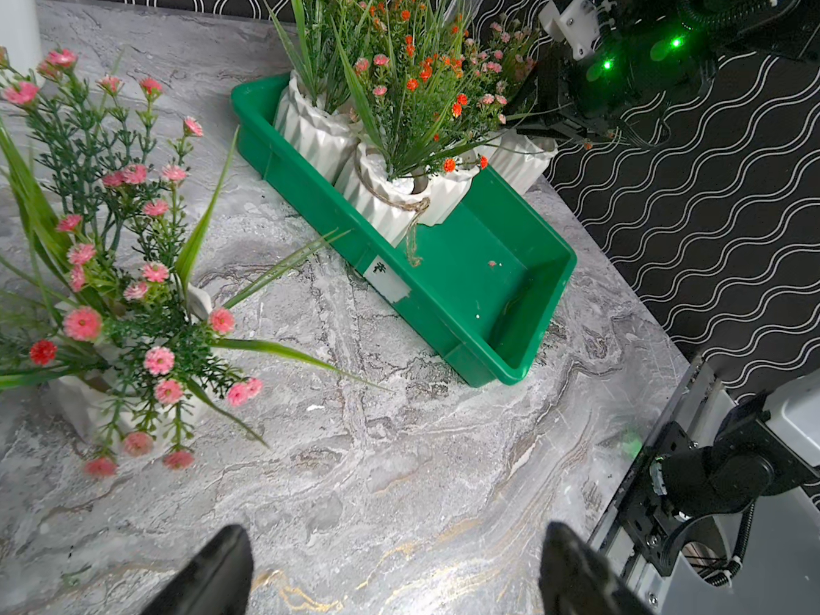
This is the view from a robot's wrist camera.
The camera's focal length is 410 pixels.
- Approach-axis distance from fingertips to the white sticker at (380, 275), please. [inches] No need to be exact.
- 13 inches from the fingertips.
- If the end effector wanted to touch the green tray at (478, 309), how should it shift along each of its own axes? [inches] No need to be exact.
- The gripper should go 4 inches right, 5 inches down and 15 inches forward.
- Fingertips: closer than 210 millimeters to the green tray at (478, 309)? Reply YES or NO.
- NO
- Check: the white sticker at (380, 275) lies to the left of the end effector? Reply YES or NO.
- YES
